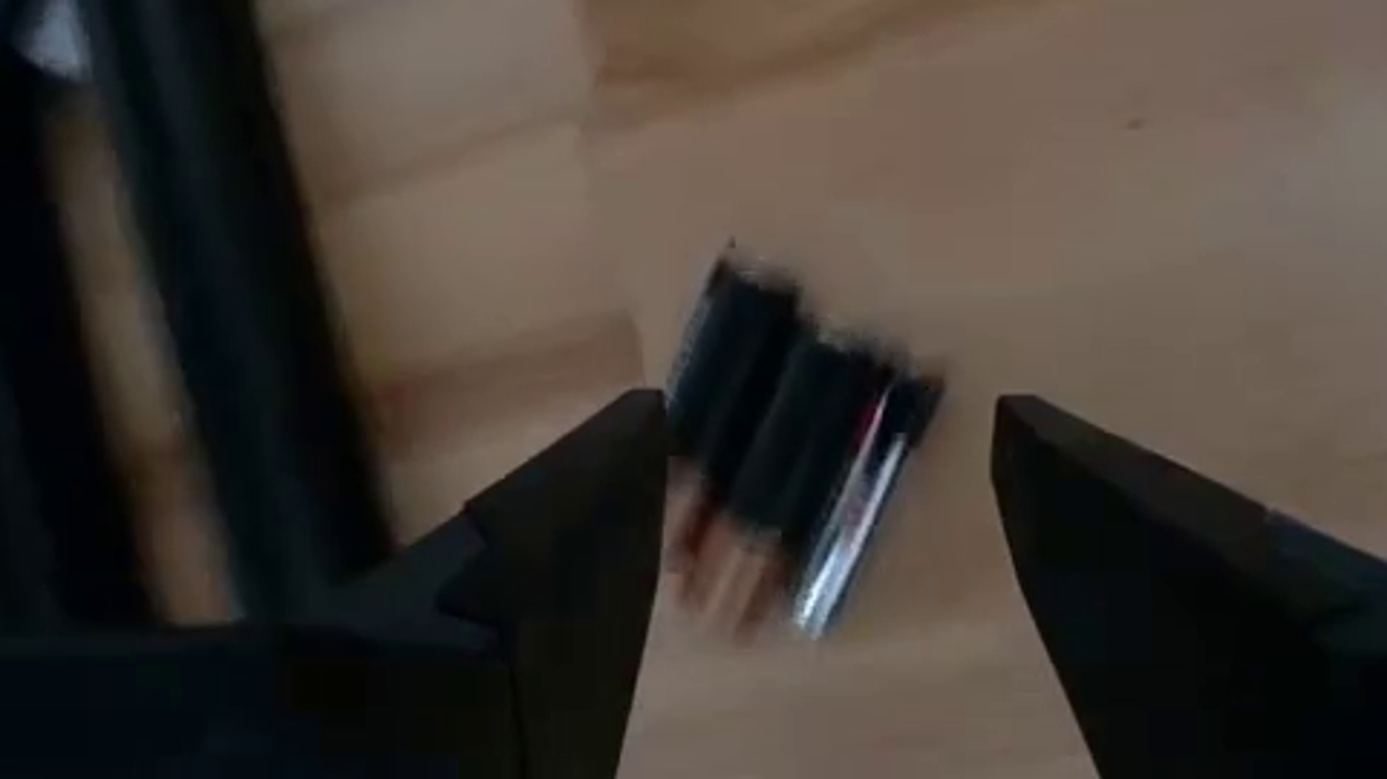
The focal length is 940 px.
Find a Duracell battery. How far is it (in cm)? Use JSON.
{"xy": [834, 376], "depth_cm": 14.5}
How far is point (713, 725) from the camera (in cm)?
15.3
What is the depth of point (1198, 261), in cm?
13.4
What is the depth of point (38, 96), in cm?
17.7
